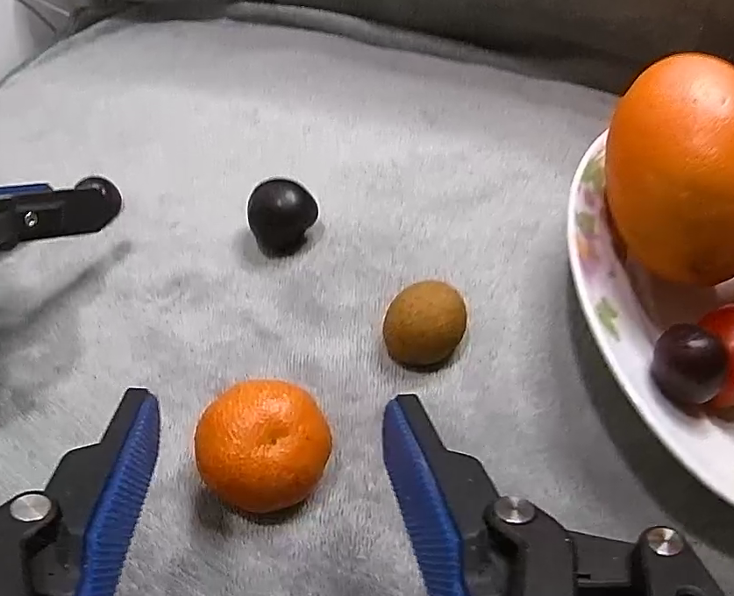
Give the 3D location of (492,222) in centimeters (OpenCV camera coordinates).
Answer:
(5.0, -2.9, 21.0)

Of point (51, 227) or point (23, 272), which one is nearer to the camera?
point (51, 227)

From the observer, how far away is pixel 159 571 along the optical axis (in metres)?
0.134

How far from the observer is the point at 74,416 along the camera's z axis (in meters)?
0.168

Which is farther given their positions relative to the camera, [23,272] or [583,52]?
[583,52]

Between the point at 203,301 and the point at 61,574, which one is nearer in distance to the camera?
the point at 61,574

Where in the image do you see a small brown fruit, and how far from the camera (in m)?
(425, 322), 0.164 m

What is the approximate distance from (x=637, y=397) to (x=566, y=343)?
0.048 meters

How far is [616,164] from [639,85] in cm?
2.8

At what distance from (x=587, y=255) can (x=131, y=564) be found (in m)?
0.167

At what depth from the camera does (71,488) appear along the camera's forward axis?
0.076 m

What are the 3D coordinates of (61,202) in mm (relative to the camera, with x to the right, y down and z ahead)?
(-117, -37, 183)

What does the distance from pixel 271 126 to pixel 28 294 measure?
0.477ft

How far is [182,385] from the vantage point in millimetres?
176

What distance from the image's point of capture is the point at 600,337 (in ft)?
0.459

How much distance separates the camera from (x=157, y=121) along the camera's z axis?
0.916ft

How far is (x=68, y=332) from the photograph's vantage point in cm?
19.2

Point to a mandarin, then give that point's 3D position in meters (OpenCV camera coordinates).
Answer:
[265,444], at (-0.025, 0.038, 0.133)

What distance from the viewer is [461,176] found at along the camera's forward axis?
0.227m
